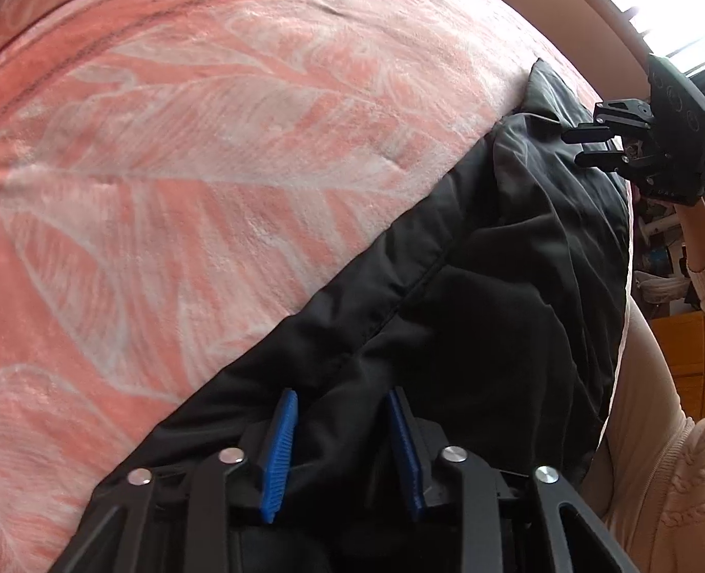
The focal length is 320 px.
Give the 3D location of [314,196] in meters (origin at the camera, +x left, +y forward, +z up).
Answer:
(0.018, 0.150, 0.045)

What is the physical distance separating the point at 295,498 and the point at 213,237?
0.110 meters

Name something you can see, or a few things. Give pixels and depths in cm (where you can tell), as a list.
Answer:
- sleeve [701, 458]
- pants [470, 284]: 12.6 cm

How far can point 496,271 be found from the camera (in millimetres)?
132

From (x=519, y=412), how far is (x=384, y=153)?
0.152 metres

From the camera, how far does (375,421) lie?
11.0cm

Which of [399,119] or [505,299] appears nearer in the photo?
[505,299]

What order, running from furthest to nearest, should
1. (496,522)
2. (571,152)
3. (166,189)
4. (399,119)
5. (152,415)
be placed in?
(571,152) > (399,119) > (166,189) > (152,415) > (496,522)

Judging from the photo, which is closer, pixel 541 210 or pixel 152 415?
pixel 152 415

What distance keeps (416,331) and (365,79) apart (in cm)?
17.3

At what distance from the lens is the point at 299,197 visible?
146 millimetres

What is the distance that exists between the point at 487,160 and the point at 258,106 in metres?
0.150

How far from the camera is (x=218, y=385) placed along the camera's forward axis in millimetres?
105

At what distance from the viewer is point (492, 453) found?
0.099m

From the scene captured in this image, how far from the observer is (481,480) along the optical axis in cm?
6.0

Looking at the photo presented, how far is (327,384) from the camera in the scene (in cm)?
11.5

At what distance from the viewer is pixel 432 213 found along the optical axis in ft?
0.519

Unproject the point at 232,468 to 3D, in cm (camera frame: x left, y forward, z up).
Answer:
(2.9, 6.2, -4.3)
